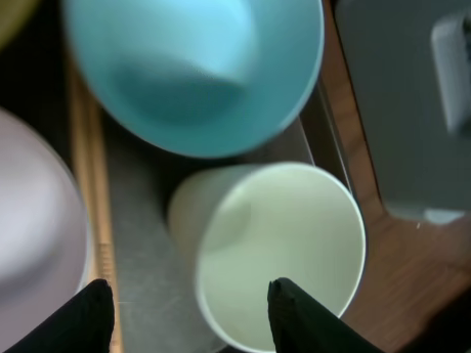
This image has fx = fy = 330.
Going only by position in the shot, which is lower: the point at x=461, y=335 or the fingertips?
the point at x=461, y=335
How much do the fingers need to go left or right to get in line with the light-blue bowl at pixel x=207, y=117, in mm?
12 mm right
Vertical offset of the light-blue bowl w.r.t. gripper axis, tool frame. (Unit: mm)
20 mm up
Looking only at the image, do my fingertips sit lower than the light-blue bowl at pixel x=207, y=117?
yes
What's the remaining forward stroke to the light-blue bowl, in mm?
115 mm
